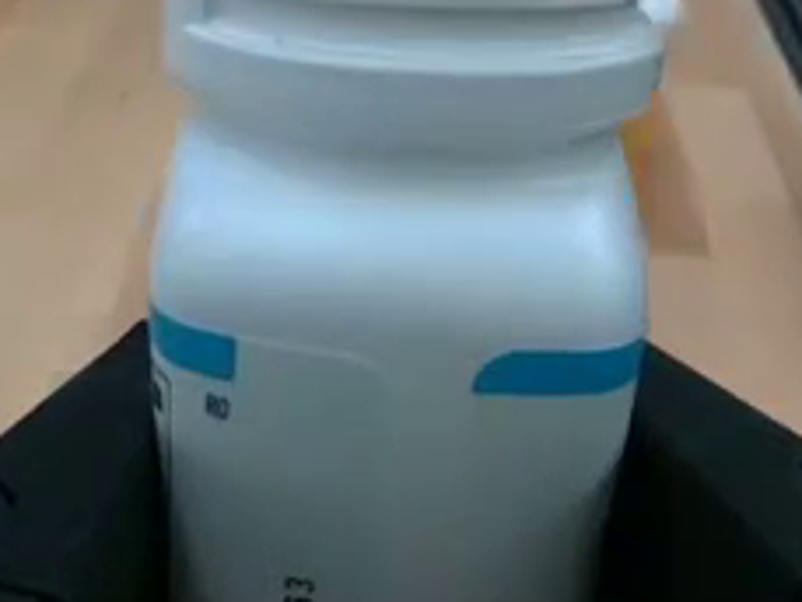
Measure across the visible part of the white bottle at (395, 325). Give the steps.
Actual span ≈ 3.3 cm
Edges: (153, 316), (642, 336)
Apparent span = √((642 − 153)² + (336 − 316)²) = 489 px
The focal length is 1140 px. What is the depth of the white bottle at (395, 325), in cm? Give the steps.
Distance = focal length × actual span ÷ apparent span = 1140 × 3.3 ÷ 489 = 7.7 cm
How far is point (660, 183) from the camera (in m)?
0.389
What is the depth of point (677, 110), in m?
0.430
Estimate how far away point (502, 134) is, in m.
0.072
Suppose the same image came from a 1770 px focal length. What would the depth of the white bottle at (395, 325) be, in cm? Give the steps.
Distance = focal length × actual span ÷ apparent span = 1770 × 3.3 ÷ 489 = 11.9 cm
